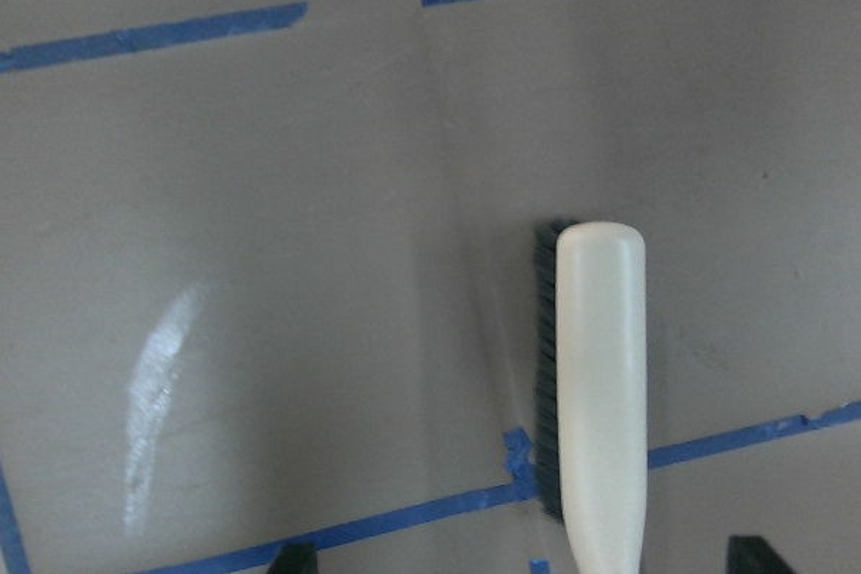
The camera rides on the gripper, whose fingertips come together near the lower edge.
Query: Along the approach direction, how far must the gripper still advance to reach the brush handle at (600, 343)?
a) 128 millimetres
b) 269 millimetres
c) 29 millimetres
d) 61 millimetres
Result: a
Query: Before grasping the brush handle, what lateral and vertical alignment move is needed?
a) 44 millimetres to the right, 32 millimetres down
b) 44 millimetres to the left, 32 millimetres up
c) 44 millimetres to the right, 32 millimetres up
d) 44 millimetres to the left, 32 millimetres down
Result: c
